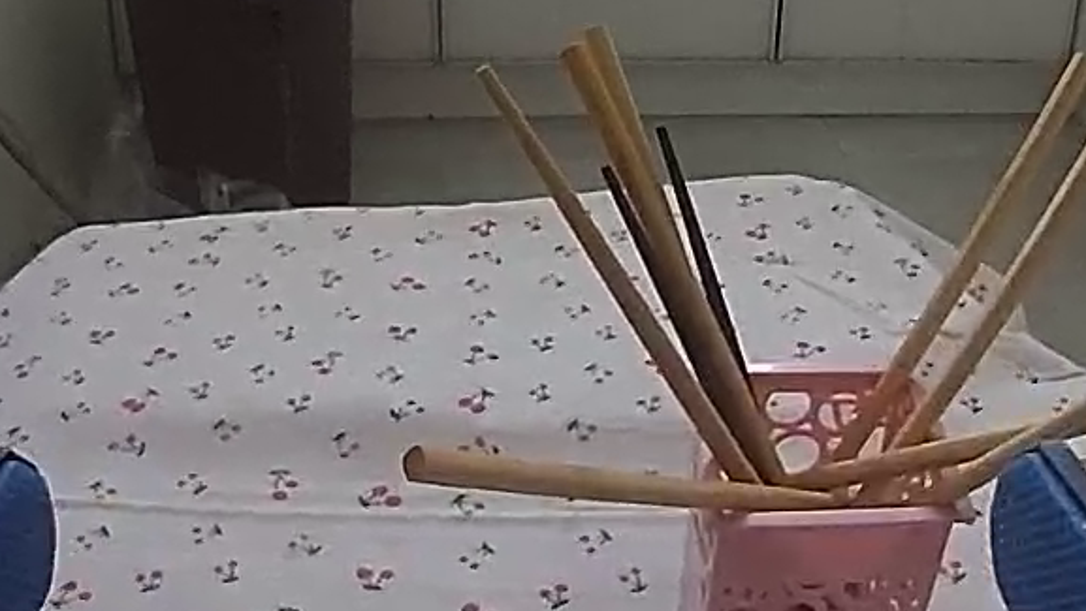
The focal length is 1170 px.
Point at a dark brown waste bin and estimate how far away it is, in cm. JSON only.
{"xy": [245, 38], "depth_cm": 105.3}
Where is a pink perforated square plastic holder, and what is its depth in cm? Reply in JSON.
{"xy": [812, 604], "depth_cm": 31.4}
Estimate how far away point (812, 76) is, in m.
1.407
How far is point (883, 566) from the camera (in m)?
0.306
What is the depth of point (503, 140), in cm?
139.3
